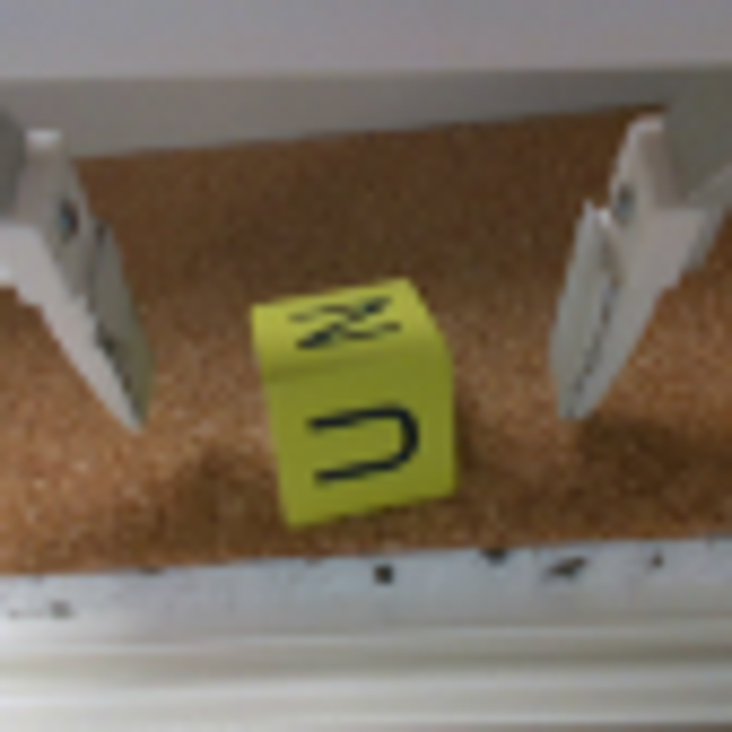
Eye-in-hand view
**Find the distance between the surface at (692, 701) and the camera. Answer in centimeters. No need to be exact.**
The surface at (692, 701) sits about 15 centimeters away.

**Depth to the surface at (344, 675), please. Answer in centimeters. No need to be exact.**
It's 16 centimeters away.

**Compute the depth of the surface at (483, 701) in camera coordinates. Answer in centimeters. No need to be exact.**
It's roughly 16 centimeters from the lens.

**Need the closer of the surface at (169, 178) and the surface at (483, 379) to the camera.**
The surface at (483, 379).

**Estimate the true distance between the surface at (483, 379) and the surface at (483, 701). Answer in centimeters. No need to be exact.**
I get 9 centimeters.

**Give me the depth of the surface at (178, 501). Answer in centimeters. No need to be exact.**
It's 19 centimeters away.

